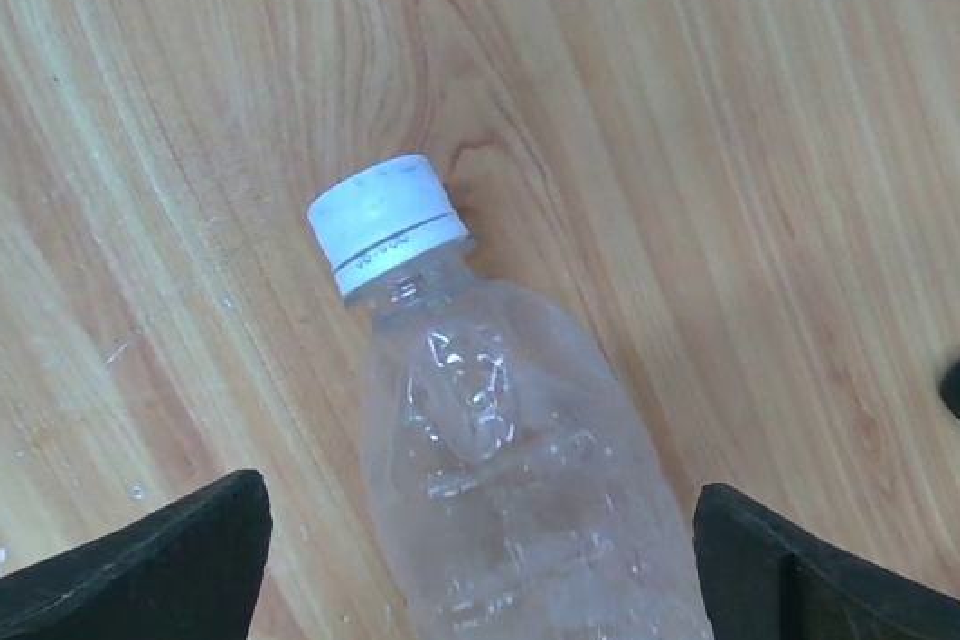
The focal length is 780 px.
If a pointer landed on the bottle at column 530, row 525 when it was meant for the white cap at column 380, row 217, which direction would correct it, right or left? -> left
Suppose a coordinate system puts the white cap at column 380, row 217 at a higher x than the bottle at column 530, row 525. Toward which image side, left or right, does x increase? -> left
